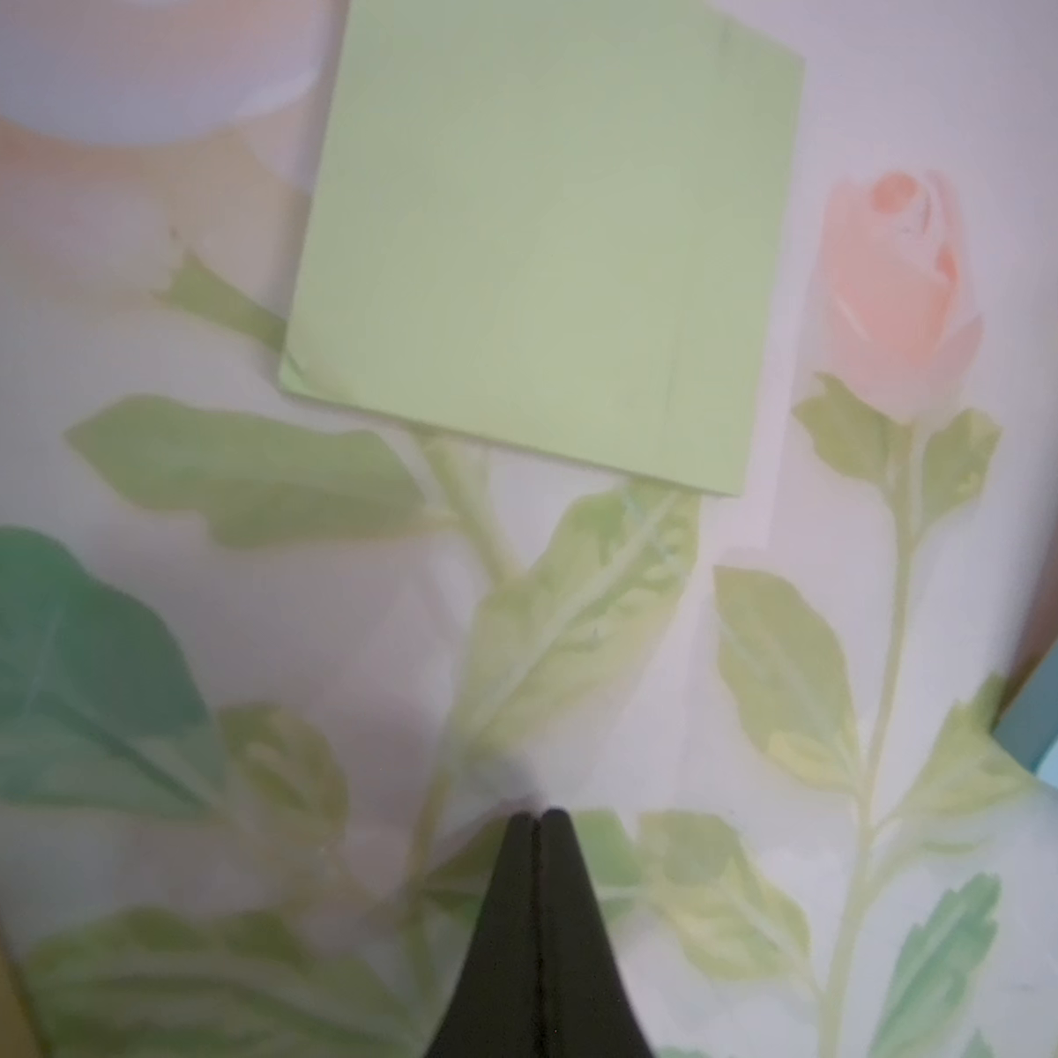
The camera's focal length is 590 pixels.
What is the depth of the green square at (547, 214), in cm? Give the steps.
Real size ≈ 8.3 cm
Edge pixels: (321, 170), (776, 259)
Size in the image = √((776 − 321)² + (259 − 170)²) = 464 px
Distance = focal length × real size / size in the image = 590 × 8.3 / 464 = 10.6 cm
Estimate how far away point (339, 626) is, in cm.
9.2
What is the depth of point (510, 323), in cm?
10.0
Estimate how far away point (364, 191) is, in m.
0.094
